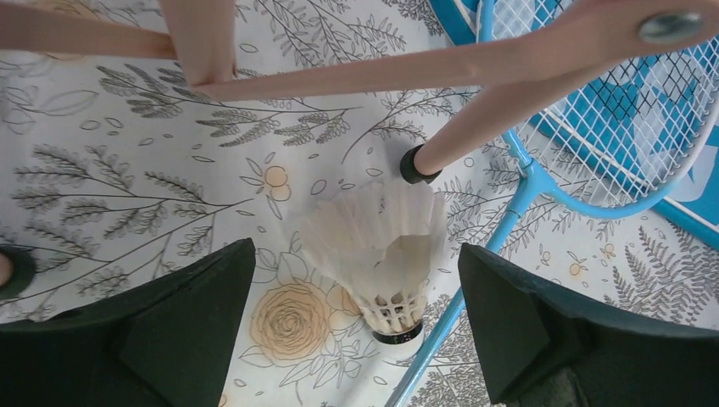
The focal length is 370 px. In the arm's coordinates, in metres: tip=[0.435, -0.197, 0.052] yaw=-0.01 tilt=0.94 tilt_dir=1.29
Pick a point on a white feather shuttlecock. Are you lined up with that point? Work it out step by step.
White feather shuttlecock: at (383, 254)
Where the gripper would land, going straight down: (350, 251)
Gap right in the image ≈ 0.013 m
Gap up in the image ≈ -0.001 m
Image right, in the arm's axes = (cos(yaw), sin(yaw)) = (cos(-0.01), sin(-0.01)) = (1.000, -0.010)
Image up, in the arm's axes = (-sin(yaw), cos(yaw)) = (0.010, 1.000)
Move = gap right × image right + gap up × image up = 0.013 × (1.000, -0.010) + (-0.001) × (0.010, 1.000) = (0.013, -0.001) m
Target = tip + move = (0.435, -0.197) + (0.013, -0.001) = (0.448, -0.198) m
Length of the move = √(0.013² + (-0.001)²) = 0.013 m
Lined up (within 0.02 m)? 0.013 < 0.02, so yes
